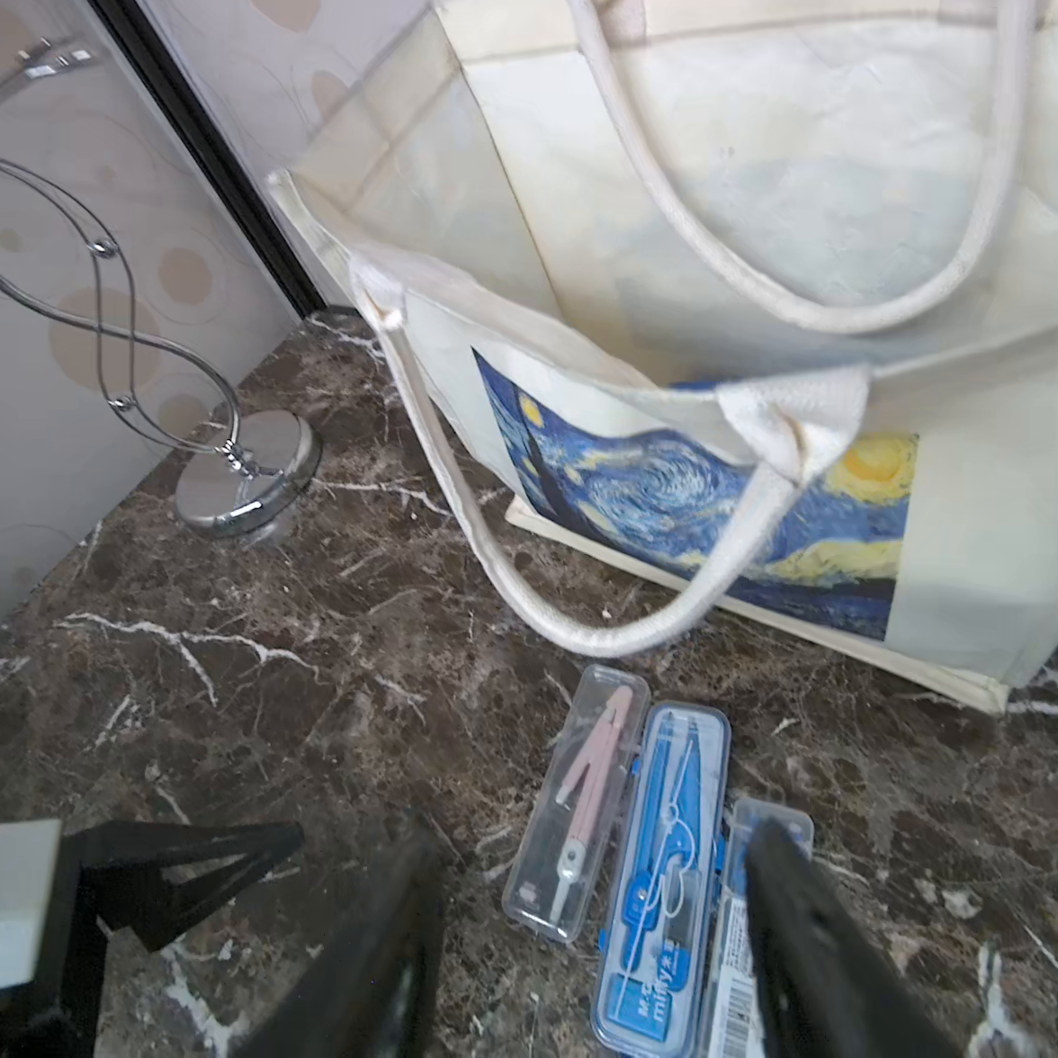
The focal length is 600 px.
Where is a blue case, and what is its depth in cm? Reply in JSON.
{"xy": [662, 894], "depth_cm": 31.1}
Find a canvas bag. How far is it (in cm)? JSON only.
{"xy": [1046, 209], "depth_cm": 25.5}
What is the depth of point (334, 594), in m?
0.502
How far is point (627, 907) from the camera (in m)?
0.311
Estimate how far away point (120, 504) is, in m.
0.646
